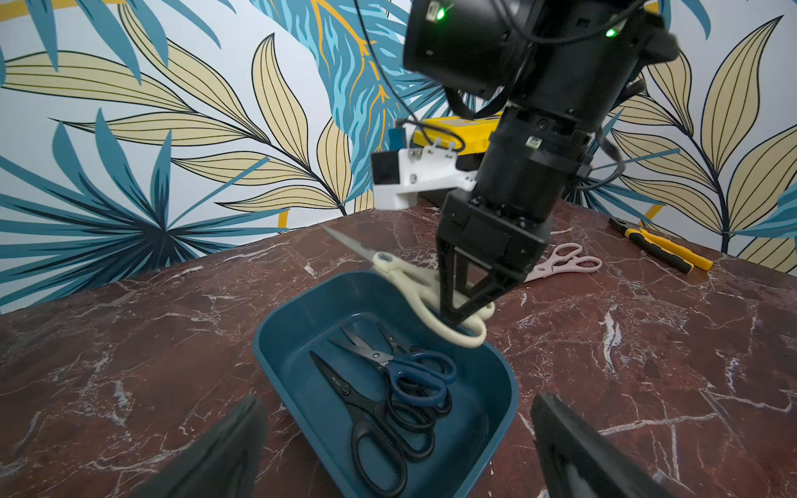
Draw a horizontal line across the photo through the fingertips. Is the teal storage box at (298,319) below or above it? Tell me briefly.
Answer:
In the photo, the teal storage box at (298,319) is above the fingertips.
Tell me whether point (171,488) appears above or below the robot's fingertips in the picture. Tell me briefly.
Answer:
In the picture, point (171,488) is below the robot's fingertips.
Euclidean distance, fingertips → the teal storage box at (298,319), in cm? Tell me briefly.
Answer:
Close to 27.2 centimetres.
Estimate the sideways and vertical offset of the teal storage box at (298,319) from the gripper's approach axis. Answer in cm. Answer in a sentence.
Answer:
It's 12.0 centimetres left and 13.7 centimetres down.
